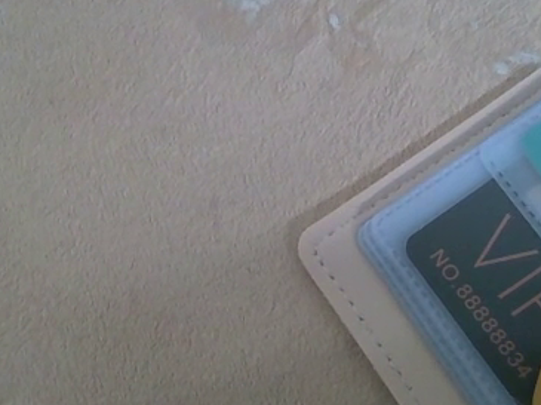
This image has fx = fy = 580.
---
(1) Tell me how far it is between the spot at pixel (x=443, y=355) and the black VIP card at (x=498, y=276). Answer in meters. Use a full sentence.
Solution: The real-world distance between the spot at pixel (x=443, y=355) and the black VIP card at (x=498, y=276) is approximately 0.018 m.
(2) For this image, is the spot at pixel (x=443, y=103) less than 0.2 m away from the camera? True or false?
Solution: true
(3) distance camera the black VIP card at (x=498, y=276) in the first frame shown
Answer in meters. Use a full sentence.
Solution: The camera is separated from the black VIP card at (x=498, y=276) in the first frame shown by 0.107 m.
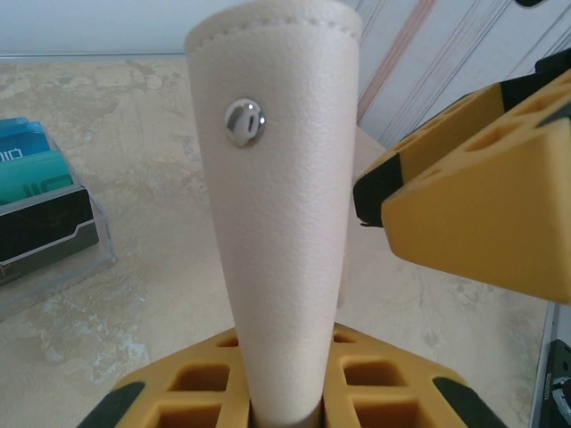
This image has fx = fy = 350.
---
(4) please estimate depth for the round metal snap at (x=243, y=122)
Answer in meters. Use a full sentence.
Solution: By my estimate, the round metal snap at (x=243, y=122) is 0.046 m from the camera.
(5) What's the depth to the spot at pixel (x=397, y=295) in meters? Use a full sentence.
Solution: The camera is separated from the spot at pixel (x=397, y=295) by 0.416 m.
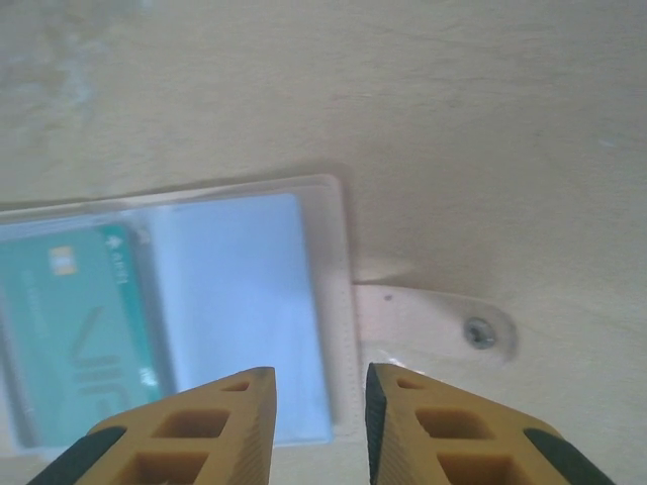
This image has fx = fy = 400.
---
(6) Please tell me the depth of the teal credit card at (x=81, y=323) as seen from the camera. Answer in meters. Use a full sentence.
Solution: The teal credit card at (x=81, y=323) sits 0.164 m from the camera.
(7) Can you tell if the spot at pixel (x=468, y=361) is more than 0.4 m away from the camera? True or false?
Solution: false
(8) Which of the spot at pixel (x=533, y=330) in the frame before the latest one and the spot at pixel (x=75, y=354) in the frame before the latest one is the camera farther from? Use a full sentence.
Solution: Of the spot at pixel (x=533, y=330) in the frame before the latest one and the spot at pixel (x=75, y=354) in the frame before the latest one, the one with the larger depth is the spot at pixel (x=533, y=330) in the frame before the latest one.
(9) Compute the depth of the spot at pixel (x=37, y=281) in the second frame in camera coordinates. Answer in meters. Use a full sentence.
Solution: The distance between the lens and the spot at pixel (x=37, y=281) in the second frame is 0.267 m.
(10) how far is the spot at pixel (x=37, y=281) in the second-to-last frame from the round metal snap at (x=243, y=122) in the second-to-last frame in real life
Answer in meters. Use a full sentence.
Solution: Going straight from the round metal snap at (x=243, y=122) in the second-to-last frame to the spot at pixel (x=37, y=281) in the second-to-last frame covers 0.295 m.
